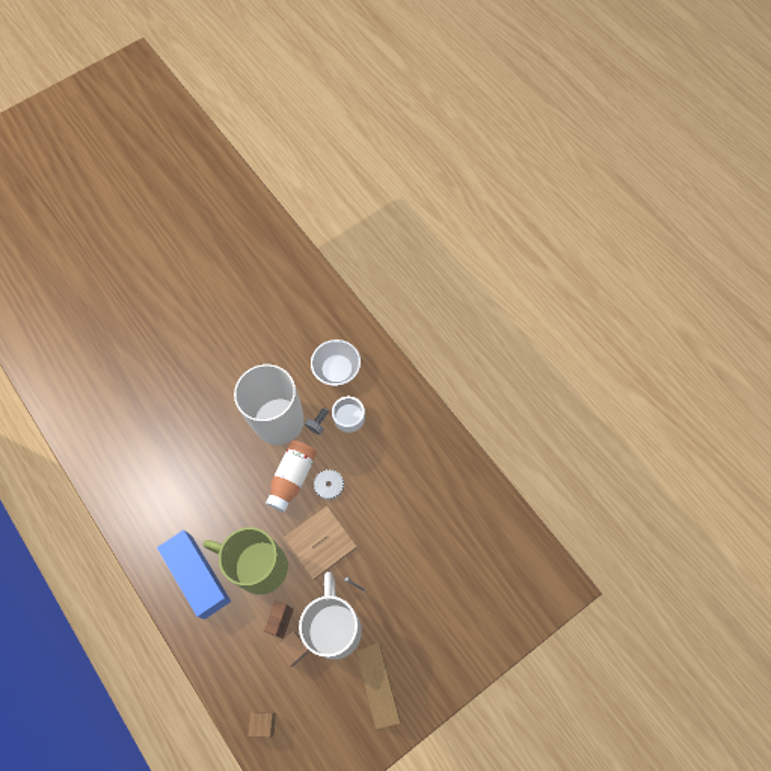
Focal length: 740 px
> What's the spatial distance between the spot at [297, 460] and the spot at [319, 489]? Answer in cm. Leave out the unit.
5.4
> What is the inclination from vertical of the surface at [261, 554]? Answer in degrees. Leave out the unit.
90
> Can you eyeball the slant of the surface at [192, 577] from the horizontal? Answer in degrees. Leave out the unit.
0
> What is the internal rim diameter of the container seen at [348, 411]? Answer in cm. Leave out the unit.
4.2
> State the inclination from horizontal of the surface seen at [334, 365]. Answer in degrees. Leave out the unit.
1
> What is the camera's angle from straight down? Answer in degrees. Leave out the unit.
23
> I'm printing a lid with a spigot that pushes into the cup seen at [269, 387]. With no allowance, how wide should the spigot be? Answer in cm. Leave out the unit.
8.0
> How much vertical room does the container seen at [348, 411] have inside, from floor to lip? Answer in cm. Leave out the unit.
2.3
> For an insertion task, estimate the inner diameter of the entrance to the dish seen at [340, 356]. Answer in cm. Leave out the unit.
7.1
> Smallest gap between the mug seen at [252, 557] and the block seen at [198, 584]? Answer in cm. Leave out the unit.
1.4
